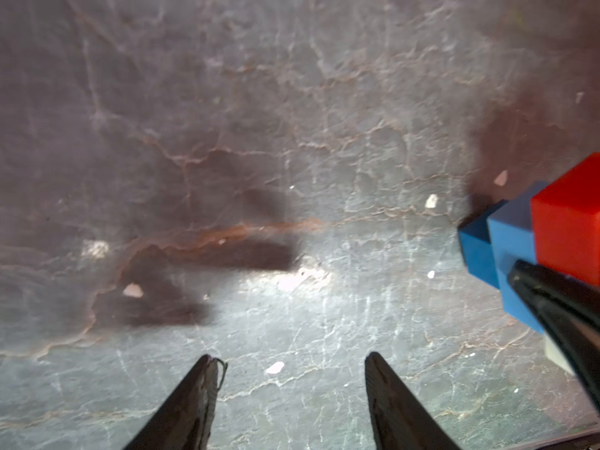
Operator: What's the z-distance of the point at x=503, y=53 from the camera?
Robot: About 0.120 meters.
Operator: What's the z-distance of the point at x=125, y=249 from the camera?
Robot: About 0.090 meters.
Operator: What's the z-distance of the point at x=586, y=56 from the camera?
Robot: About 0.138 meters.
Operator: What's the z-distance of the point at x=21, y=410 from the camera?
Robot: About 0.096 meters.
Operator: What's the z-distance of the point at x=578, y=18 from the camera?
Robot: About 0.128 meters.
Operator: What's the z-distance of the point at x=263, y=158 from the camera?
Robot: About 0.097 meters.
